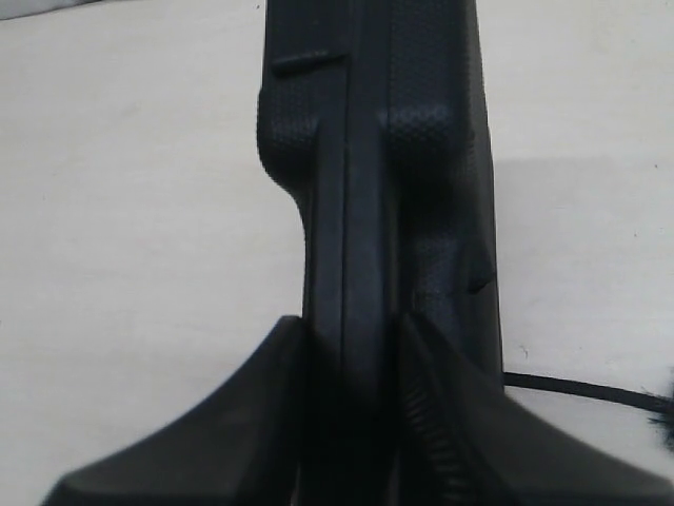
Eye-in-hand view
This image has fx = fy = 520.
I'm trying to figure out how much farther back the point at (177, 66) is than the point at (85, 423). Any idea? Give it in millimetres. No need to be exact.
Approx. 72mm.

what depth is the point at (211, 43) at
Give it in millimetres. No need to be exact.
Approx. 436mm.

Can you tell if the point at (513, 456) is closer to the camera than the point at (569, 364)? Yes or no?
Yes.

From the camera, how far is the point at (529, 381)? Give it in millimetres. No need to be exact.
Approx. 294mm.

what depth is the point at (458, 210) at
Give it in millimetres. No need to be exact.
Approx. 131mm.

Straight-line distance, the point at (85, 423) to the point at (513, 456)? Give it in millimetres. No need to be exact.
Approx. 379mm.

Could you tell me how far apart the point at (211, 43) and the point at (529, 381) really are? Give it in millimetres. No need to be exact.
Approx. 351mm.

